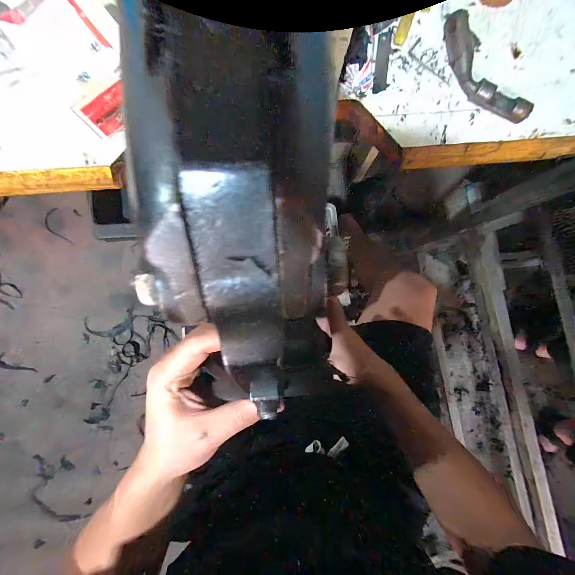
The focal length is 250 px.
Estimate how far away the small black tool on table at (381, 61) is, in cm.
33.8
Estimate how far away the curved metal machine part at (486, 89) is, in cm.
33.4
